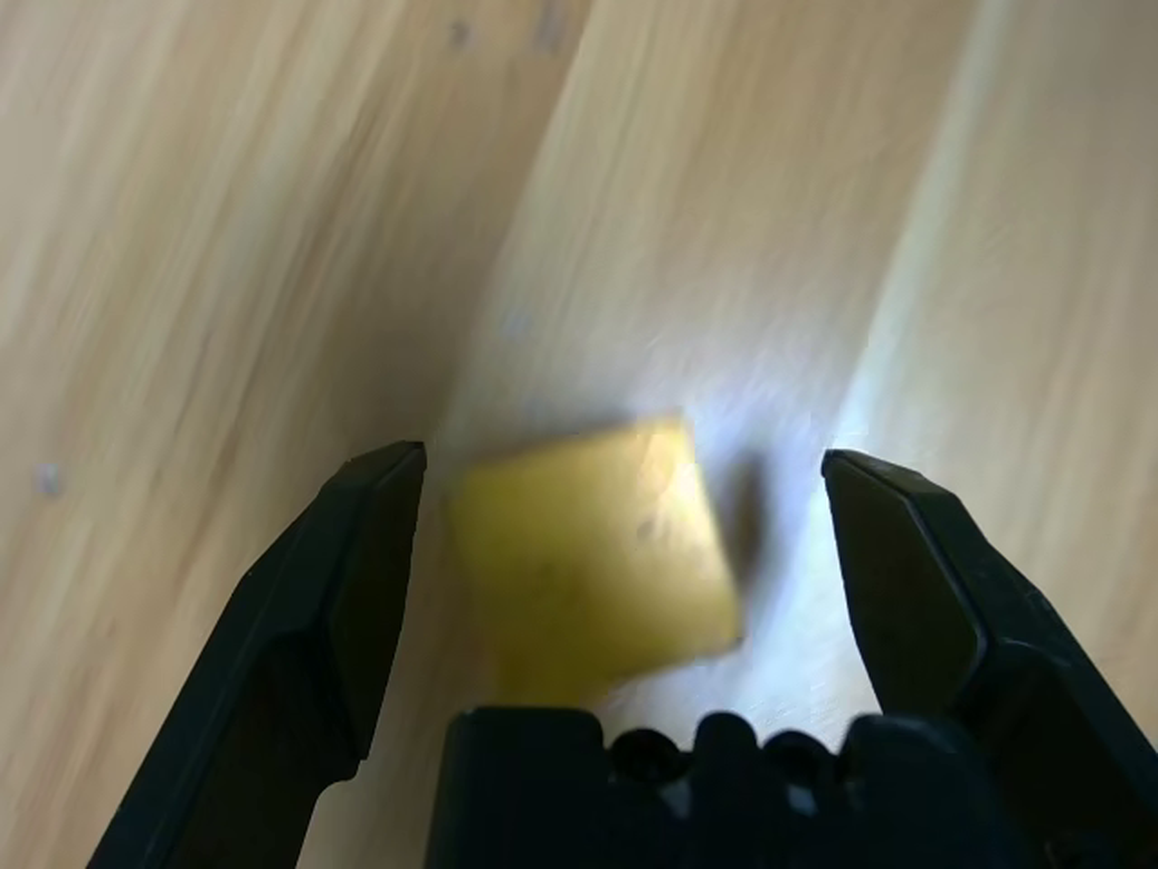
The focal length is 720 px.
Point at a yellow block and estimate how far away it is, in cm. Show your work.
Position in the image: (594, 574)
Endpoints: (473, 601), (719, 533)
Size in the image = sqrt((719 - 473)**2 + (601 - 533)**2) = 255 px
True size ~ 4.0 cm
Distance = focal length * true size / size in the image = 720 * 4.0 / 255 = 11.3 cm
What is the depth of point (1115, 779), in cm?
6.3
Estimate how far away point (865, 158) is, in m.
0.154
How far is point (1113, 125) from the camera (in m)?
0.156
